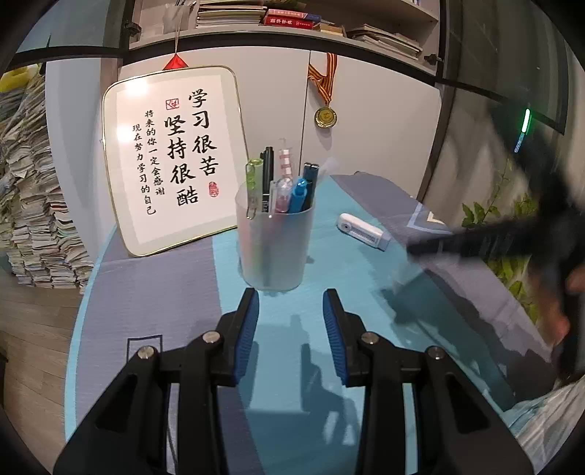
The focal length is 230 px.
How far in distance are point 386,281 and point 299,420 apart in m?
0.180

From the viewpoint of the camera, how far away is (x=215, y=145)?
0.264 meters

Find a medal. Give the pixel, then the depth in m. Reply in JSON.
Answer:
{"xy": [325, 116], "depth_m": 0.553}

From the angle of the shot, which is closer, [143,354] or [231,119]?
[143,354]

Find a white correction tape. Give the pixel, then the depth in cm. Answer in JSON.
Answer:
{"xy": [364, 230], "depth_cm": 29.0}

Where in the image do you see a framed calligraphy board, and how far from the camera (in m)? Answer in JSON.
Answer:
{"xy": [172, 157], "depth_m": 0.236}

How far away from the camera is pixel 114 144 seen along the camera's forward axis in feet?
0.624

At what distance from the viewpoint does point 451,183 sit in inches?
29.08

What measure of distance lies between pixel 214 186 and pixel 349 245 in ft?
0.637

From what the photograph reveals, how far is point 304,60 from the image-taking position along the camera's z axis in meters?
0.451

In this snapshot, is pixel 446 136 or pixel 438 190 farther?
pixel 438 190

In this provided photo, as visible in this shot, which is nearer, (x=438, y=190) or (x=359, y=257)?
(x=359, y=257)

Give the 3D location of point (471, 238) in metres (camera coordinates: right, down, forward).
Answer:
(0.105, 0.000, 0.101)

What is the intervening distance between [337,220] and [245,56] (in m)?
0.469

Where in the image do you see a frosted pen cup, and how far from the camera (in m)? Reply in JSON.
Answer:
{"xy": [275, 248], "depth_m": 0.186}

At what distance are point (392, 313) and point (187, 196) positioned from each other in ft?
0.900

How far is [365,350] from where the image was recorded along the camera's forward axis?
0.073m

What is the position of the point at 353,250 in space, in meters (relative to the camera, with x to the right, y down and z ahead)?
(0.077, 0.016, 0.285)

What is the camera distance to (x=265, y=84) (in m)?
0.473

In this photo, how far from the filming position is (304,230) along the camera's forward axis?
0.186m

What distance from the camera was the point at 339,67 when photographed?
47.9 centimetres
